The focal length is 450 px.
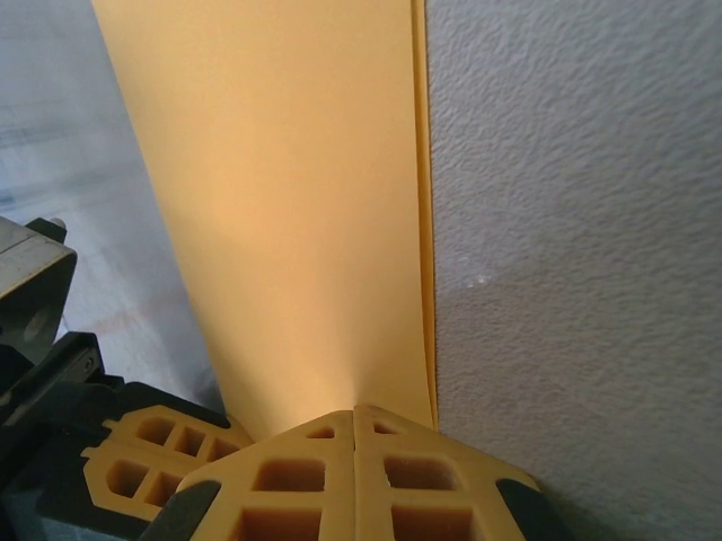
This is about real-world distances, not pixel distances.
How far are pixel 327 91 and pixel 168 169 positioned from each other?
0.239 feet

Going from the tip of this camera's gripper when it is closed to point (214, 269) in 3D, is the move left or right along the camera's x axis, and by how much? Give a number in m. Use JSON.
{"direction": "left", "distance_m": 0.040}

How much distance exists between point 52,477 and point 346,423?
95 mm

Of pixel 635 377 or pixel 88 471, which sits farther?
pixel 88 471

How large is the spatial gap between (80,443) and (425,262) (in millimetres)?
127

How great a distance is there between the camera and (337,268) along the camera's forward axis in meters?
0.078

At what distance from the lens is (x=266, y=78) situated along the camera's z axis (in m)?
0.072

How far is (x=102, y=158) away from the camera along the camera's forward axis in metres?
0.165

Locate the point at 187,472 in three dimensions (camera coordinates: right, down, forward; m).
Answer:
(-0.052, 0.063, 0.136)

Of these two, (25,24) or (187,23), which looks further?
(25,24)

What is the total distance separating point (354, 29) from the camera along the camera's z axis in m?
0.055

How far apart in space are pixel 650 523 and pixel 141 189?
15.1cm

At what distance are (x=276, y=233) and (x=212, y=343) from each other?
7.6 centimetres

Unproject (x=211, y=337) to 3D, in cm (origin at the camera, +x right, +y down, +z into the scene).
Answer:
(-4.9, 2.3, 14.8)

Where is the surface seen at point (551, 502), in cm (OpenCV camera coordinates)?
(2.7, 3.3, 6.3)

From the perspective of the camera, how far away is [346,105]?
0.201 ft

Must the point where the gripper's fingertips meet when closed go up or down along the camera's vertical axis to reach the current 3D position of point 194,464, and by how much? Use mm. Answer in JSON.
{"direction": "down", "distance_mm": 28}

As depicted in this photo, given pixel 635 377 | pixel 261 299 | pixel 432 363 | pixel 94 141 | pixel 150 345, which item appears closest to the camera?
pixel 635 377

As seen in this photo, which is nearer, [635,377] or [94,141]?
[635,377]

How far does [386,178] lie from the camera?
0.062 metres

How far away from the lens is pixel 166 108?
0.105 m

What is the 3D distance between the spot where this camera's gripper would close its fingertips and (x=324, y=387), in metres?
0.012

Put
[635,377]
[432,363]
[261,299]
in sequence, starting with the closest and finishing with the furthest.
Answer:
[635,377], [432,363], [261,299]

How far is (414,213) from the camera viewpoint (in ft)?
0.199

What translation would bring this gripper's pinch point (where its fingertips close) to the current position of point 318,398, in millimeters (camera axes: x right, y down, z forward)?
(-10, -3, 10)

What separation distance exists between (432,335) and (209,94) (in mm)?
64

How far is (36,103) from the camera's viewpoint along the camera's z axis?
0.212 m
